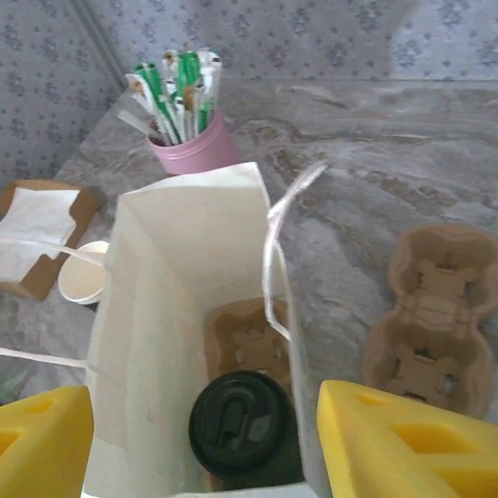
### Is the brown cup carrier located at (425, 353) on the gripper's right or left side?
right

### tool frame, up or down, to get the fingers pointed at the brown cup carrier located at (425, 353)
down

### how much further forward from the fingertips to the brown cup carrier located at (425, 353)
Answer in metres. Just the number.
0.259

